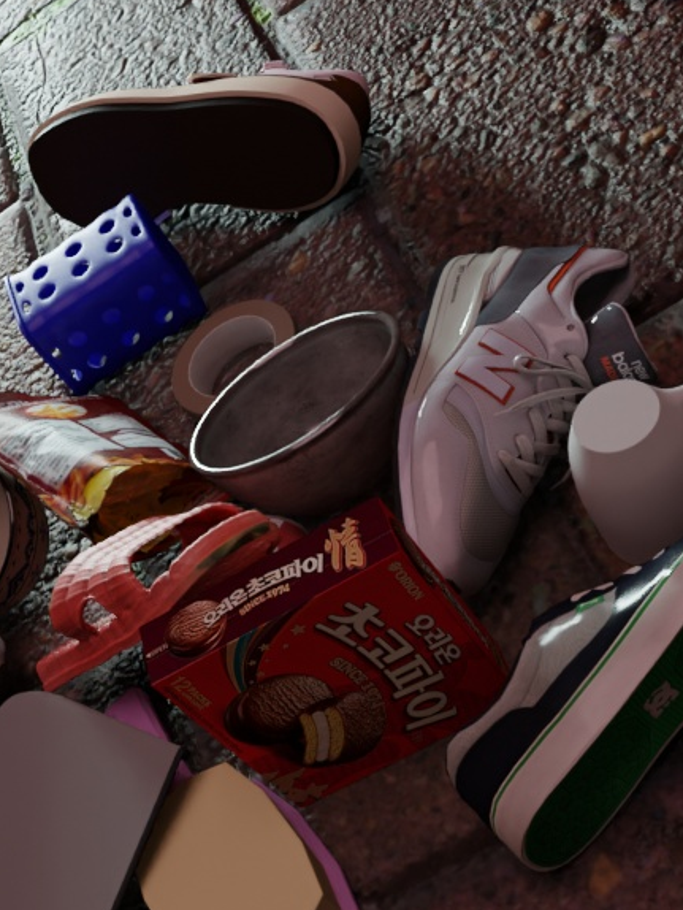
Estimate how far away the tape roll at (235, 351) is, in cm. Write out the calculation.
Edges: (174, 396), (279, 305)
Actual span across the view ≈ 9.3 cm
Span in pixels = √((279 − 174)² + (396 − 305)²) = 139 px
Focal length ≈ 1450 px
Depth = focal length × actual span ÷ span in pixels = 1450 × 9.3 ÷ 139 = 97.0 cm
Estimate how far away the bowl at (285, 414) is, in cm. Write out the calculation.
Edges: (196, 424), (397, 422)
Actual span across the view ≈ 11.9 cm
Span in pixels = √((397 − 196)² + (424 − 422)²) = 201 px
Depth = focal length × actual span ÷ span in pixels = 1450 × 11.9 ÷ 201 = 85.8 cm
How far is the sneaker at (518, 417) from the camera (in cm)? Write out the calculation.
Edges: (626, 252), (404, 526)
Actual span across the view ≈ 19.2 cm
Span in pixels = √((626 − 404)² + (526 − 252)²) = 353 px
Depth = focal length × actual span ÷ span in pixels = 1450 × 19.2 ÷ 353 = 78.9 cm
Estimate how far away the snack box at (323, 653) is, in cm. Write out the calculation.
Edges: (197, 725), (457, 594)
Actual span across the view ≈ 14.5 cm
Span in pixels = √((457 − 197)² + (725 − 594)²) = 291 px
Depth = focal length × actual span ÷ span in pixels = 1450 × 14.5 ÷ 291 = 72.3 cm
